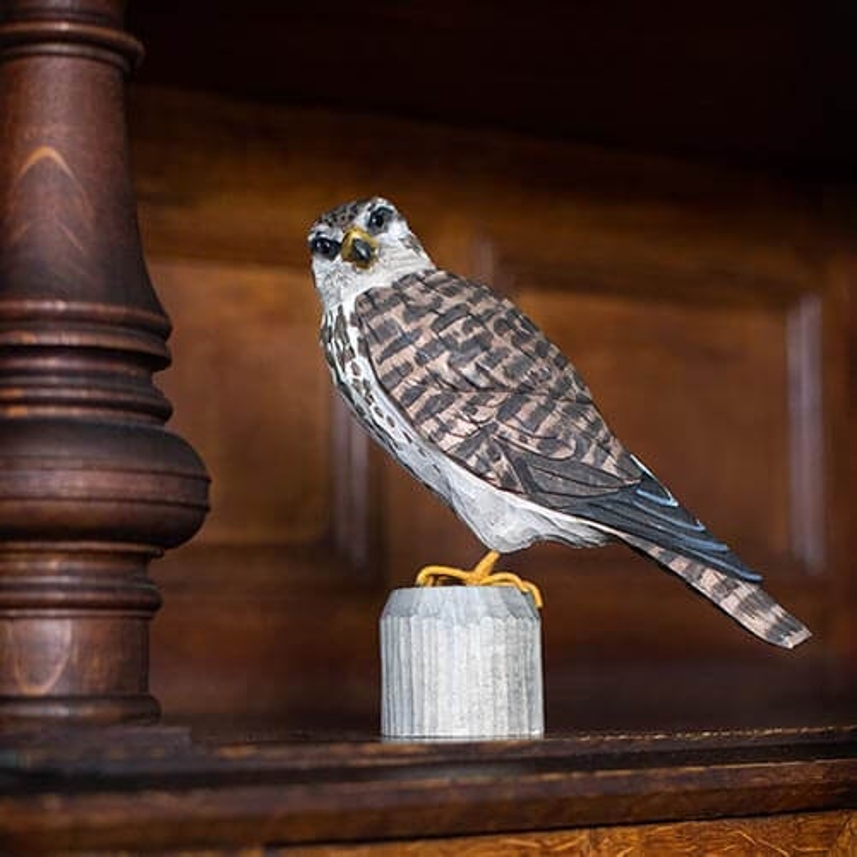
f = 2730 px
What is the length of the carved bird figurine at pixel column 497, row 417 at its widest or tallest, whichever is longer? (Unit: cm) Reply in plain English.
Maybe 19.5 cm.
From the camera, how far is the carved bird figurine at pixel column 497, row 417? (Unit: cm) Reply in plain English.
Roughly 84.2 cm from the viewpoint.
